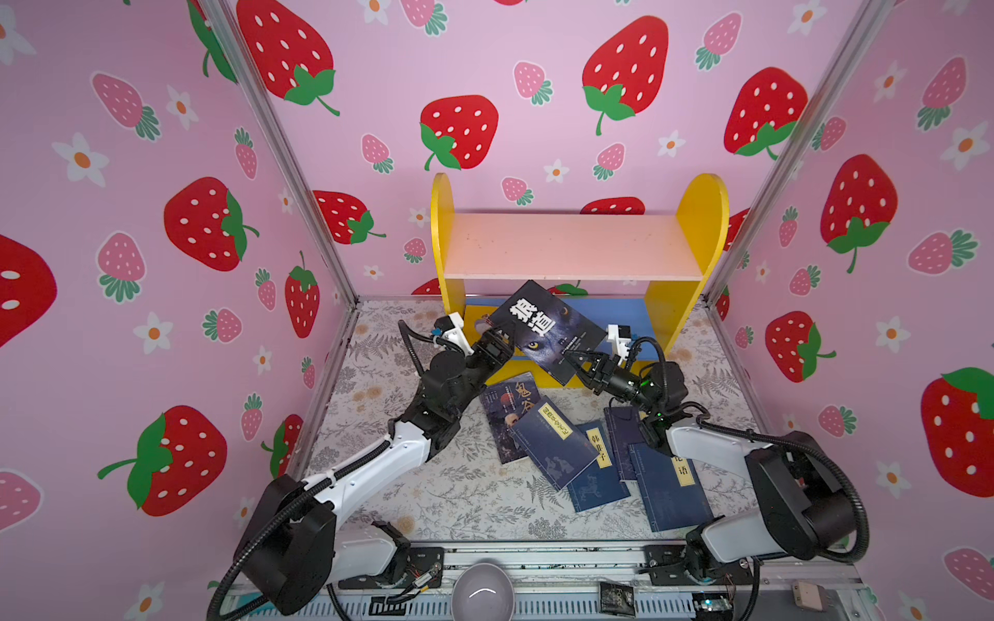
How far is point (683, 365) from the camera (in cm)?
108.1
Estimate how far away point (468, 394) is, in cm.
66.1
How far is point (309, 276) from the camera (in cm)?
105.9
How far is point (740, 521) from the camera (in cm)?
55.9
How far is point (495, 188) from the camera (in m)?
1.004
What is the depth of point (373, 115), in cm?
86.3
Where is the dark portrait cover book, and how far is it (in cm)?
(504, 403), 97.8 cm
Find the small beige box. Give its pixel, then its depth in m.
(806, 596), 0.704 m
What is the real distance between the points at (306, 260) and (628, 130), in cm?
88.4
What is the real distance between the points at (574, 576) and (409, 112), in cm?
104.8
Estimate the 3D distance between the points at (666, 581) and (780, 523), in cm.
37.4
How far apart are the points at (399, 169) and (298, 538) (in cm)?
83.7
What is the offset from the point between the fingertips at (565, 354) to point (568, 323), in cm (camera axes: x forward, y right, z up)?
2.7, 1.0, 6.5
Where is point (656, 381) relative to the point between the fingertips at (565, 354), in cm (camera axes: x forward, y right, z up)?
-12.9, 13.9, -4.0
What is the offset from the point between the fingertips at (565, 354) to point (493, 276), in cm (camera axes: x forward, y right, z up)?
-5.9, -14.4, 15.1
